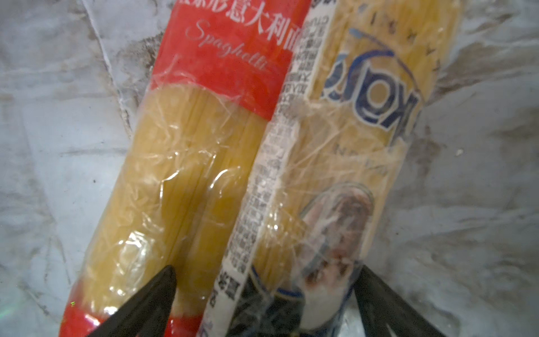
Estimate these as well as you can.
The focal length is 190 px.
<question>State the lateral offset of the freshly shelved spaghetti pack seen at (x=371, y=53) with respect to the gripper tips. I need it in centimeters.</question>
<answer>3.5 centimeters right, roughly.</answer>
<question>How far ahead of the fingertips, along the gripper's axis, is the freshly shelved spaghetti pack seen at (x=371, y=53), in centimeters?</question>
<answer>Approximately 0.7 centimeters.</answer>
